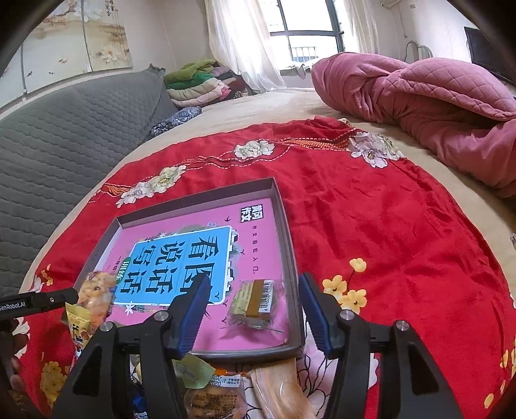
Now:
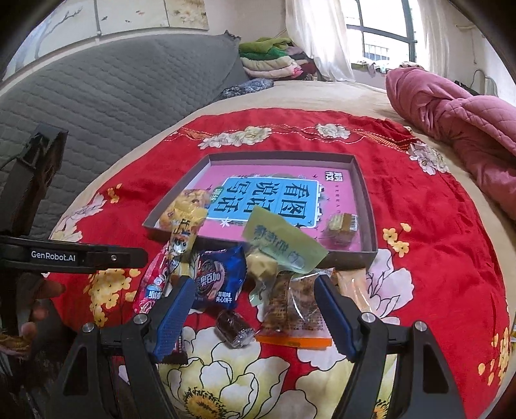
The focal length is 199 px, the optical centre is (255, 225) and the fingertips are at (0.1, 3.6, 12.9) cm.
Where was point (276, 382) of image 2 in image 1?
out of view
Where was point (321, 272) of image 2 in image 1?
[224, 382]
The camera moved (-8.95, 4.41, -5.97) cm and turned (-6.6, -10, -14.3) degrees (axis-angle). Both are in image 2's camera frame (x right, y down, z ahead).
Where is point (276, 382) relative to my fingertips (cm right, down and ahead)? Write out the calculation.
Match in image 1: out of view, so can't triangulate
Estimated depth ~ 12.5 cm
Right of the camera ~ 1.7 cm
Down from the camera ~ 12.9 cm
From the fingertips = (right, down, depth) - fingertips = (1.7, 12.9, 12.5) - (0.1, 3.6, 12.9) = (1.6, 9.3, -0.4) cm
Between the fingers? no
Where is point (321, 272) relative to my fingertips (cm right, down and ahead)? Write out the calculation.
Match in image 1: (224, 382)
Lens distortion: too large to triangulate
Estimated depth ~ 17.7 cm
Right of the camera ~ 6.2 cm
Down from the camera ~ 4.4 cm
From the fingertips = (right, down, depth) - fingertips = (6.2, 4.4, 17.7) - (0.1, 3.6, 12.9) = (6.1, 0.8, 4.8) cm
Between the fingers? no
